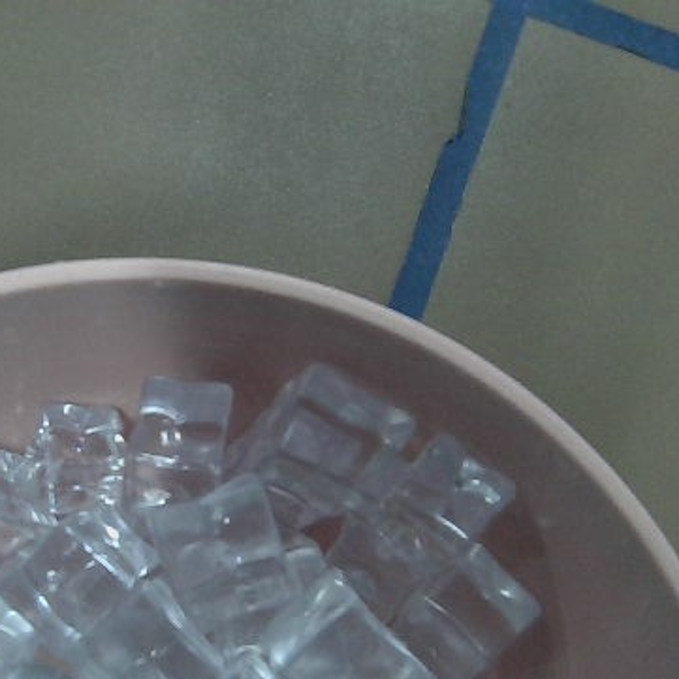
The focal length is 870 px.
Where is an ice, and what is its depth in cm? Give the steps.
Location: (179, 437)
Edges: (168, 500), (185, 383)
Apparent size = √((185 − 168)² + (500 − 383)²) = 118 px
Physical size ≈ 2.5 cm
Depth = focal length × physical size ÷ apparent size = 870 × 2.5 ÷ 118 = 18.4 cm
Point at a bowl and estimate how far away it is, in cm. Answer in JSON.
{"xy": [621, 672], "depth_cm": 16.3}
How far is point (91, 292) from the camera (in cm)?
14.3
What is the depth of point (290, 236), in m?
0.237
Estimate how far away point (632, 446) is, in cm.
23.8
